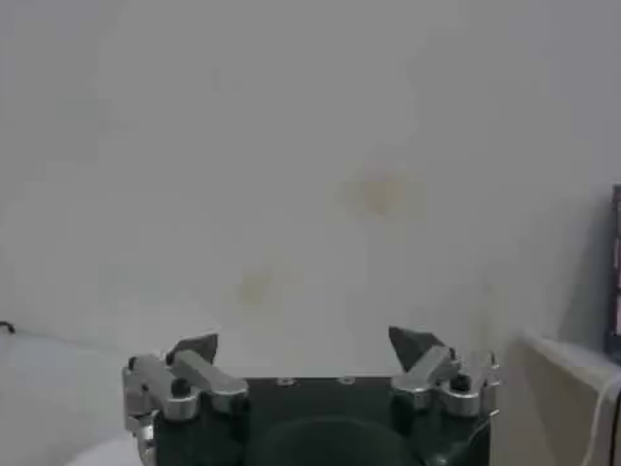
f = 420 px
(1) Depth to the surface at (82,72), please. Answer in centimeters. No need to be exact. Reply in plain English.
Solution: The depth of the surface at (82,72) is 58 centimeters.
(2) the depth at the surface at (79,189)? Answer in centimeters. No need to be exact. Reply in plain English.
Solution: The distance from the camera to the surface at (79,189) is 60 centimeters.
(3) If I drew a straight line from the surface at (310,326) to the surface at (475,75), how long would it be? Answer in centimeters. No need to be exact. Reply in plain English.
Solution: As the crow flies, the surface at (310,326) to the surface at (475,75) is 44 centimeters.
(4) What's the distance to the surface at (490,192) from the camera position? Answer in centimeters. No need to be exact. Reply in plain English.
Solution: In this image, the depth of the surface at (490,192) is roughly 64 centimeters.
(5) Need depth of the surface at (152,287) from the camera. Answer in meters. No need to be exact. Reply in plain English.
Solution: Along the camera's viewing axis, the surface at (152,287) is 0.63 meters out.
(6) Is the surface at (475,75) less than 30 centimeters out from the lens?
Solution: no
